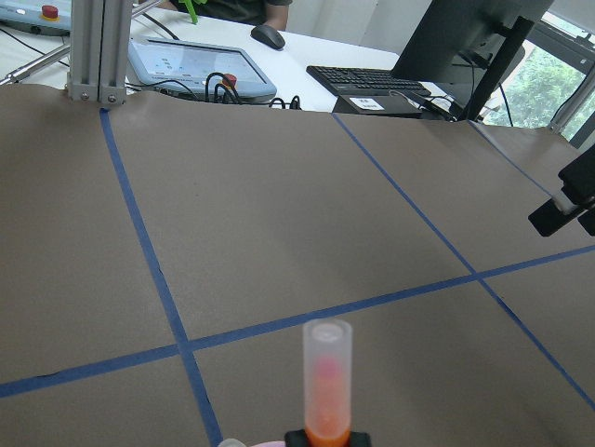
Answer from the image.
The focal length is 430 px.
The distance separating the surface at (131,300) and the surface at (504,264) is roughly twenty inches.
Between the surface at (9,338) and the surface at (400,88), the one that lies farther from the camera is the surface at (400,88).
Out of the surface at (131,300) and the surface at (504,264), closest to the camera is the surface at (131,300).
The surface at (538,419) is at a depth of seventeen inches.
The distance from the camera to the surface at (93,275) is fifteen inches.
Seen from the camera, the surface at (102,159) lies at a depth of nineteen inches.
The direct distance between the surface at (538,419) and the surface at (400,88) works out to forty-two inches.
